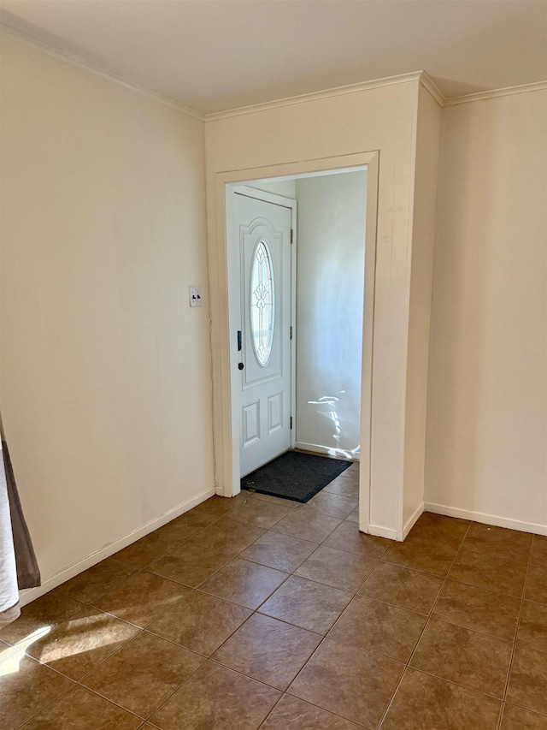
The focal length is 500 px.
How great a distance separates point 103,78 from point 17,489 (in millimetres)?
1978

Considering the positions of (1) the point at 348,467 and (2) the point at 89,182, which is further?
(1) the point at 348,467

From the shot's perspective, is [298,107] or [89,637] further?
[298,107]

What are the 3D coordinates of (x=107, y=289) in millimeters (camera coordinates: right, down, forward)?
(-845, -382, 2543)

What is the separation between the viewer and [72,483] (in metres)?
2.46

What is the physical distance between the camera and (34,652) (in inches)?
78.8

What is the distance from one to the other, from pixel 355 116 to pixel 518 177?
96 centimetres

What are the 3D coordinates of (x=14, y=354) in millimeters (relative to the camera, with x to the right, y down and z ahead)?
(-1114, -44, 2156)

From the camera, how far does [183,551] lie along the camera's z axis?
276cm

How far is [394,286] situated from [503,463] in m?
1.28

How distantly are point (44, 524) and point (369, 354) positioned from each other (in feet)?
6.06

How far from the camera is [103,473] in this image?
262 cm

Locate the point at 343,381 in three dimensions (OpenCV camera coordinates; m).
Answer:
(0.58, 0.13, 4.14)

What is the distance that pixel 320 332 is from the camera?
4184mm

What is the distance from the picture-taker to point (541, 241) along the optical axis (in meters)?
2.72

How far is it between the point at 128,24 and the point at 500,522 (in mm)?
3189

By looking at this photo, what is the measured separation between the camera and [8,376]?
2.13 metres

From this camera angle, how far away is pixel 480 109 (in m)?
2.77

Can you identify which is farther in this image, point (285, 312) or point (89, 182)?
point (285, 312)

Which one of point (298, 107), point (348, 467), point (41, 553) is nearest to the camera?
point (41, 553)

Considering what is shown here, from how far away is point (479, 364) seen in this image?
116 inches

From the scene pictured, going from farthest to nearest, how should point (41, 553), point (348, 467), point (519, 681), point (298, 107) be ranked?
point (348, 467) → point (298, 107) → point (41, 553) → point (519, 681)

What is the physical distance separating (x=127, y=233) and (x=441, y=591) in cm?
238
